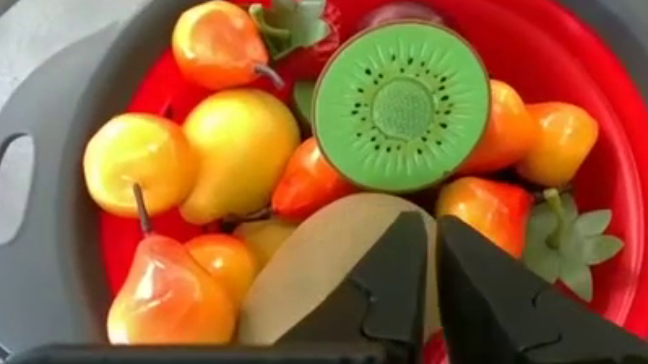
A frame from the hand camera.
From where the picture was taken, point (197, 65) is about eighteen centimetres away.
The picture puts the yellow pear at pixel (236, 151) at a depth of eighteen centimetres.
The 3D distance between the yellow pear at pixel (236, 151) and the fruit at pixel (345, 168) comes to four centimetres.
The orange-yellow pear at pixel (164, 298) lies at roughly fourteen centimetres from the camera.
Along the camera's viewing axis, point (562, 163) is seventeen centimetres out.
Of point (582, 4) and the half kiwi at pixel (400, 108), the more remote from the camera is point (582, 4).
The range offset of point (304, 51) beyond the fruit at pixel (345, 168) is four centimetres.
